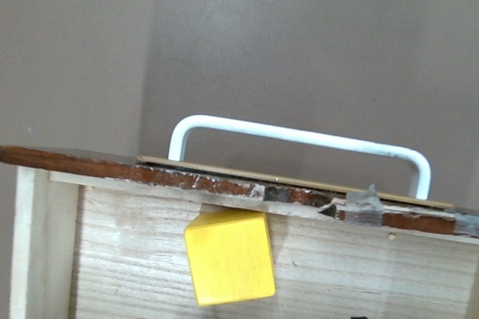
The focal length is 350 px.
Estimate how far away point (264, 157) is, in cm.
36.3
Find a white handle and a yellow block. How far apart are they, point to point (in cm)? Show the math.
White handle: at (199, 120), depth ≈ 21.3 cm
Yellow block: at (227, 242), depth ≈ 20.4 cm
Difference in the image plane ≈ 7.5 cm
Depth difference = 21.3 − 20.4 = 0.9 cm
Distance = √(difference in the image plane² + depth difference²) = √(7.5² + 0.9²) = 7.6 cm
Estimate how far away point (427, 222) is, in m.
0.187
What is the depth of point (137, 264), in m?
0.257
